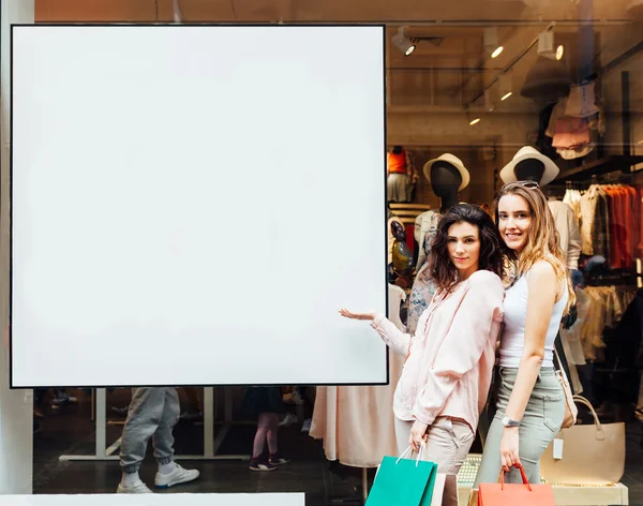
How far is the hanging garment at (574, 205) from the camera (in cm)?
359.6
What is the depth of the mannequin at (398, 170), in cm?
346.5
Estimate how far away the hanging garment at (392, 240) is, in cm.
340.3
